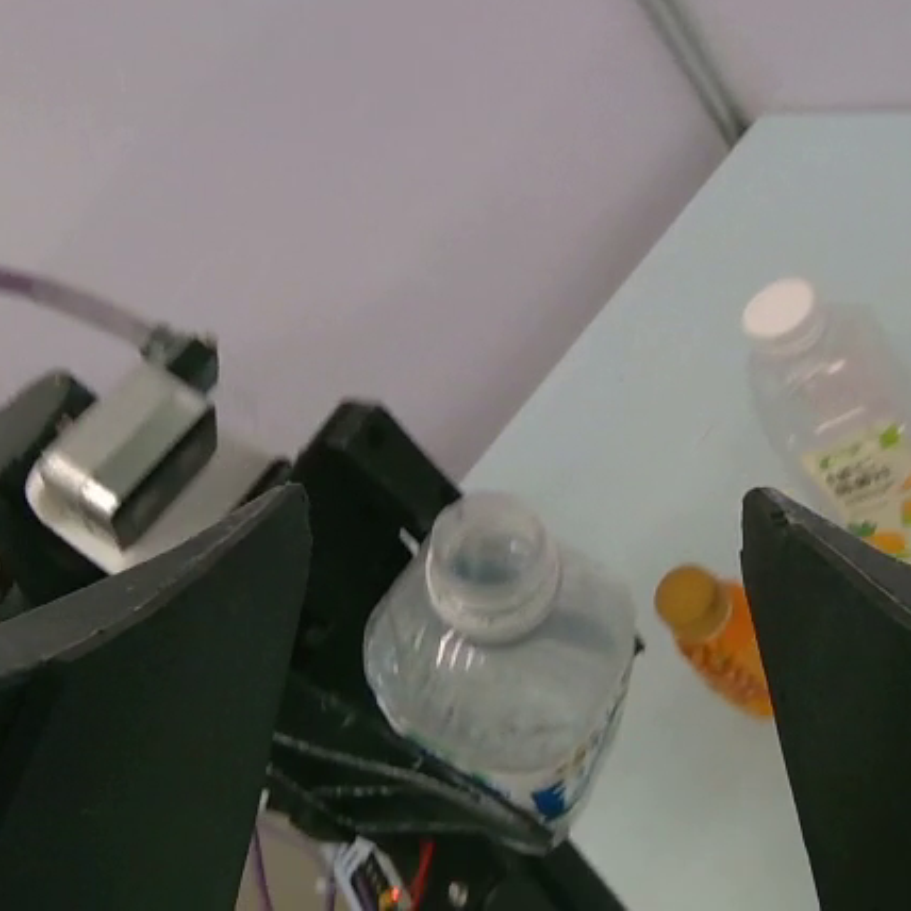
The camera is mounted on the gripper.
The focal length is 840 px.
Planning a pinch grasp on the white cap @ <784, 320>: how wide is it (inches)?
The white cap @ <784, 320> has a width of 1.5 in.
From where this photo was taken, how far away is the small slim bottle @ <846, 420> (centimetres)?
From the lens, the small slim bottle @ <846, 420> is about 42.1 cm away.
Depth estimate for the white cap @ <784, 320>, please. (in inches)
Measured from the camera, the white cap @ <784, 320> is 16.1 in away.
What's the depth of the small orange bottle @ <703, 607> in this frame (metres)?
The small orange bottle @ <703, 607> lies at roughly 0.470 m from the camera.
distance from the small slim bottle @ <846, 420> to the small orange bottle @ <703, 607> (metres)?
The segment joining the small slim bottle @ <846, 420> and the small orange bottle @ <703, 607> has a length of 0.133 m.
